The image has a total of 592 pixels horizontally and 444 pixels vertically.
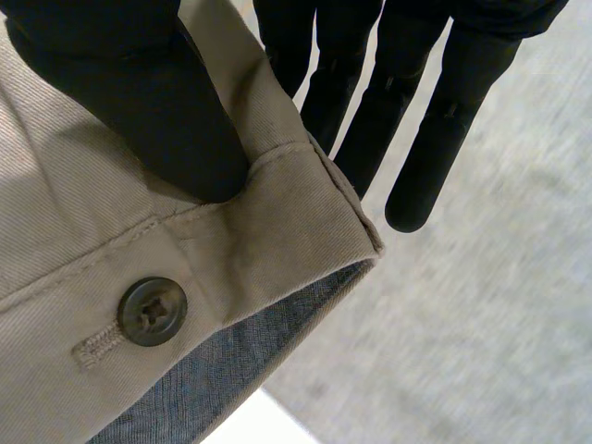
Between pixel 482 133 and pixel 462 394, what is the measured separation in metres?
0.40

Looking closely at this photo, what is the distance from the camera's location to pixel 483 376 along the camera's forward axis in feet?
1.79

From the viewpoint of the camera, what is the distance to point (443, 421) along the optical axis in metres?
0.56

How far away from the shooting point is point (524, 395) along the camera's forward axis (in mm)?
526

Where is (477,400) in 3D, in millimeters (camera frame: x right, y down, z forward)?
(280, 276, 547)

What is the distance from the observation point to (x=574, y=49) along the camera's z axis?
1.705ft

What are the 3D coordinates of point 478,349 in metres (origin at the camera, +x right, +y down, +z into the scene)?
(0.284, 0.199, 0.552)

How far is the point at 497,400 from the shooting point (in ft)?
1.76

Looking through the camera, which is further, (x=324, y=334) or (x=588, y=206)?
(x=324, y=334)

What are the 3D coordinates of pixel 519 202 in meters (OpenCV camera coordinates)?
(0.340, -0.025, 0.543)

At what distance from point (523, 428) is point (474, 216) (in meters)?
0.32

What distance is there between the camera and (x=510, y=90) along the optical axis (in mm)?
549

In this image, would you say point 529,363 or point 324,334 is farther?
point 324,334

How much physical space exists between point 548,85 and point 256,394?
67.7 cm

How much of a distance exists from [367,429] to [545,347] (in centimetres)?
30.1

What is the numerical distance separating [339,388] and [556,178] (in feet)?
1.55

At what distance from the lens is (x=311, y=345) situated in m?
0.64

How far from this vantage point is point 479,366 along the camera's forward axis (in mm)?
550

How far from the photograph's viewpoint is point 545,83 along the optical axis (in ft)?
1.75

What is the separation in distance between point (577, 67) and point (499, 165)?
0.17 m
